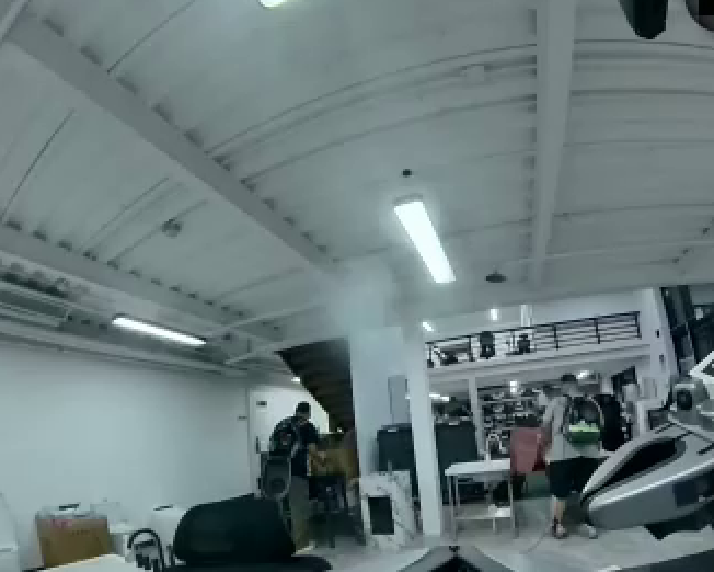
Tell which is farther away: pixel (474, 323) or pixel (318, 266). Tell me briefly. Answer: Pixel (474, 323) is more distant.
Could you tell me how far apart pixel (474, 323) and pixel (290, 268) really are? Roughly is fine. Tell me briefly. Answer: Roughly 288 centimeters.
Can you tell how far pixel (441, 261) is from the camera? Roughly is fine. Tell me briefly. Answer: Maybe 265 centimeters.
